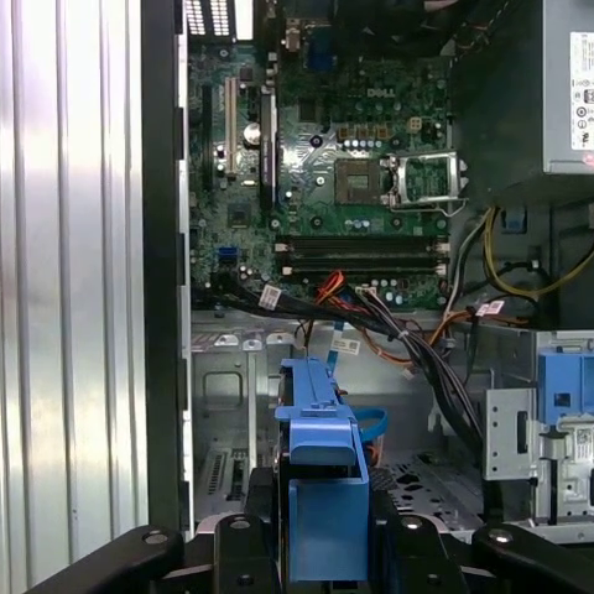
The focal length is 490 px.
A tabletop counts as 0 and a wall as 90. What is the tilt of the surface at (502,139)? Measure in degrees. 89°
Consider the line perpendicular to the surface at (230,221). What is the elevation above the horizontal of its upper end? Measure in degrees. 89°
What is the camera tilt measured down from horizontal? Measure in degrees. 86°
